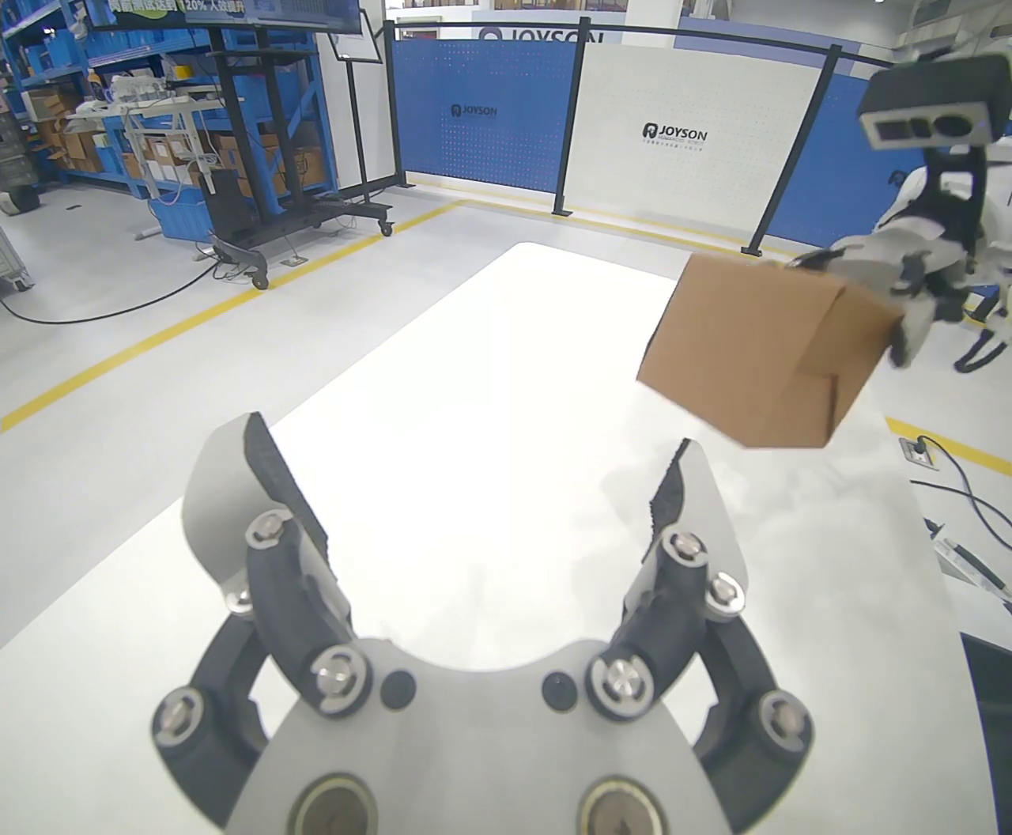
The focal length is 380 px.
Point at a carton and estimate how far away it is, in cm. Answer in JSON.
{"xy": [763, 357], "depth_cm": 17.8}
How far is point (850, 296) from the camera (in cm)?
16.2
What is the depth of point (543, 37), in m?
2.387
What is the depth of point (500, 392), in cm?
41.6
